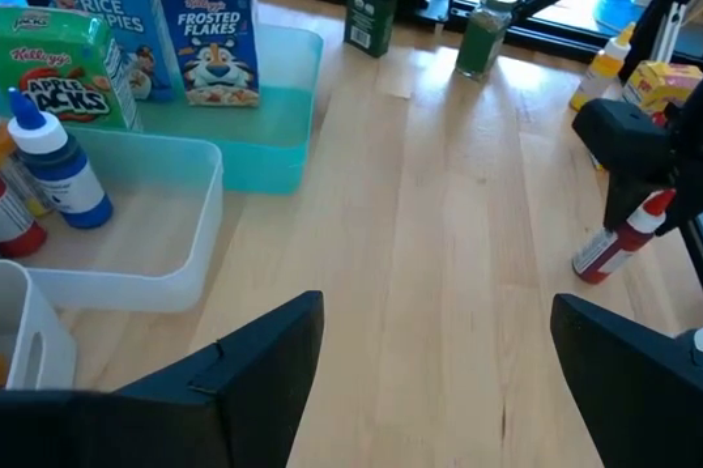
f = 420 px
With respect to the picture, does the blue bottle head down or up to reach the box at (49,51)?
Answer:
Up.
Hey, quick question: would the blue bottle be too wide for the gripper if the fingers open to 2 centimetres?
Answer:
Yes.
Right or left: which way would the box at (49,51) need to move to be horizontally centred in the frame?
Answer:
Right.
